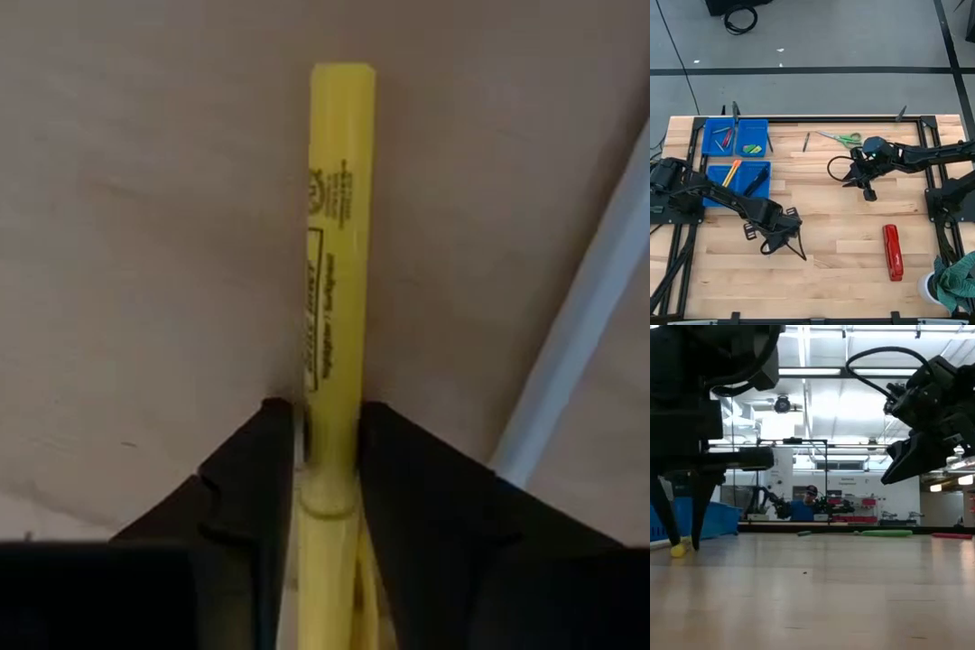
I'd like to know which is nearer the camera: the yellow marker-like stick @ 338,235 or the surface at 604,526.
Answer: yellow marker-like stick @ 338,235
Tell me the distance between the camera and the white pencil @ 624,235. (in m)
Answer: 0.084
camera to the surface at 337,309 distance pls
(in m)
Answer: 0.087
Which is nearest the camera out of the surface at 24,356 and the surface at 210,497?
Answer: surface at 210,497
